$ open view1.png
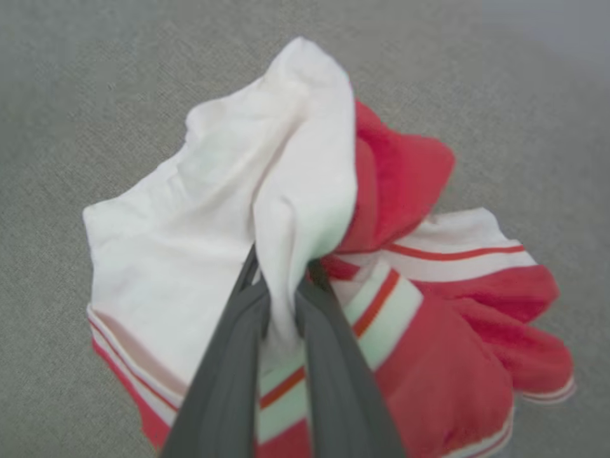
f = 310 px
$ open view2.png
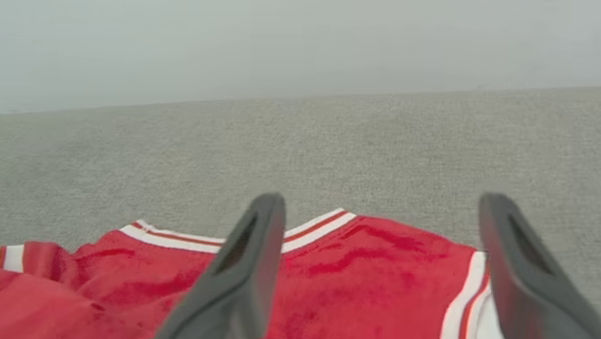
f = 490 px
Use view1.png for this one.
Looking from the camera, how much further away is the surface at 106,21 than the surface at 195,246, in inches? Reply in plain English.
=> From the camera, the surface at 106,21 is more distant than the surface at 195,246 by 4.1 in.
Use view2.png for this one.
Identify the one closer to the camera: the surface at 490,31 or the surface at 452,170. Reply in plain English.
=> Comparing the surface at 490,31 with the surface at 452,170, the nearer to the camera is the surface at 452,170.
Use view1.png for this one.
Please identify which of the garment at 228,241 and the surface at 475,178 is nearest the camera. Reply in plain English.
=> Of the garment at 228,241 and the surface at 475,178, the one in front from the camera's view is the garment at 228,241.
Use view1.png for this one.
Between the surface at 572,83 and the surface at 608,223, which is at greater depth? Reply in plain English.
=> For the surface at 572,83 versus the surface at 608,223, the deeper object is the surface at 572,83.
